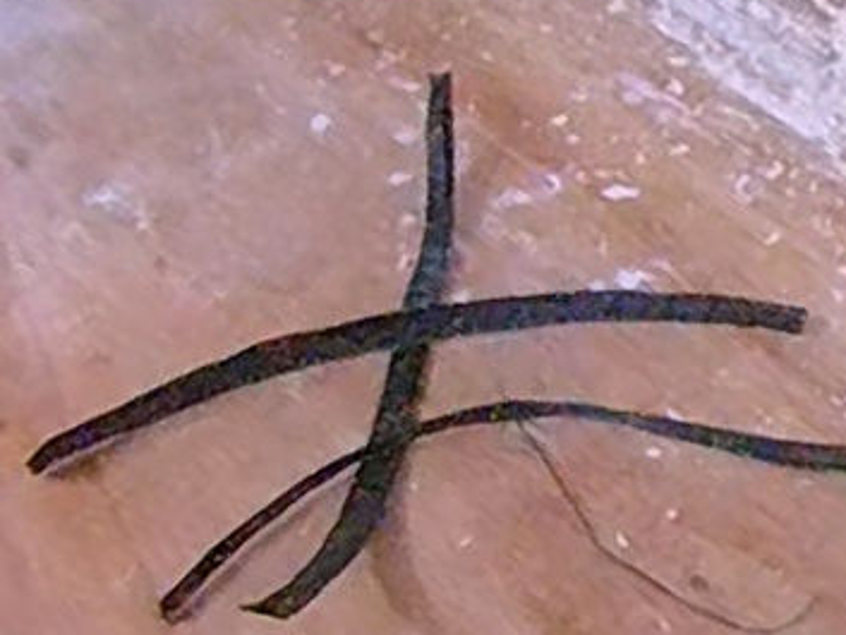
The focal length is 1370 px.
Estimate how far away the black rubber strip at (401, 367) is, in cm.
53.9
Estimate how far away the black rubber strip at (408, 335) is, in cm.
54.5
